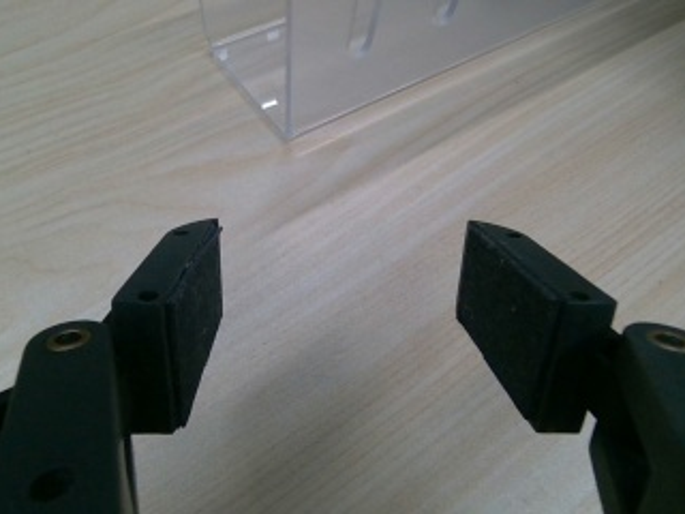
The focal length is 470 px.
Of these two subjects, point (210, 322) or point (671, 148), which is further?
point (671, 148)

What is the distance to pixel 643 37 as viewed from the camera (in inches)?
9.14

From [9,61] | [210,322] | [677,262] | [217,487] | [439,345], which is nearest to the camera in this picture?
[210,322]

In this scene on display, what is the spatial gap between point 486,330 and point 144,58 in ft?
0.595

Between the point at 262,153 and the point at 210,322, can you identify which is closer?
the point at 210,322

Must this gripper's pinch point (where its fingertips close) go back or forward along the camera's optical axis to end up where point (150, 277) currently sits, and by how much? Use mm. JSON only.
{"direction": "back", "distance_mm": 36}

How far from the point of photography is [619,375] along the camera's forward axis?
0.069 meters

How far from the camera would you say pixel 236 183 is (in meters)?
0.164

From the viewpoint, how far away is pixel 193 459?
117 millimetres

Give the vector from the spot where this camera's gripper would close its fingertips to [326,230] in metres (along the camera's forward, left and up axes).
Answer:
(0.045, 0.008, 0.011)

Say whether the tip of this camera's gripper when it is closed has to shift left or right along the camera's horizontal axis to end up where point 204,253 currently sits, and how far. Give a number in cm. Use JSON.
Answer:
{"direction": "left", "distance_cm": 2.9}

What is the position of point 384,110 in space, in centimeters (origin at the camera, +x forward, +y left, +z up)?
(19.0, -1.7, 5.9)

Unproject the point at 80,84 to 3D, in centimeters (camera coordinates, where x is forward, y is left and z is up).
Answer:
(18.2, 10.7, 7.0)

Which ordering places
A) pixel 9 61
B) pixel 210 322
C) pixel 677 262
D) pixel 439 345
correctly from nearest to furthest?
pixel 210 322
pixel 439 345
pixel 677 262
pixel 9 61

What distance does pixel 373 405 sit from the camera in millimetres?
129

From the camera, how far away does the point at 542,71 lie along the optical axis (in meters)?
0.212

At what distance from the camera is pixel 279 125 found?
18.0 centimetres

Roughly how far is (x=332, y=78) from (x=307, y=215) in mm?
49

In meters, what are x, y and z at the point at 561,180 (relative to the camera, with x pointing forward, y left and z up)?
(0.180, -0.082, 0.029)

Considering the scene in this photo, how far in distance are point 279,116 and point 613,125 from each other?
0.137 metres

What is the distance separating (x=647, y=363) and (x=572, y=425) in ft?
0.071

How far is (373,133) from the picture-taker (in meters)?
0.182

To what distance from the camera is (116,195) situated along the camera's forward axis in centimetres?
15.6

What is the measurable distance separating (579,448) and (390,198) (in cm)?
9.4

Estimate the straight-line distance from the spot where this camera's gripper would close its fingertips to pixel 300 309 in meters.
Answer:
0.036

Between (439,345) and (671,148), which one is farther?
(671,148)
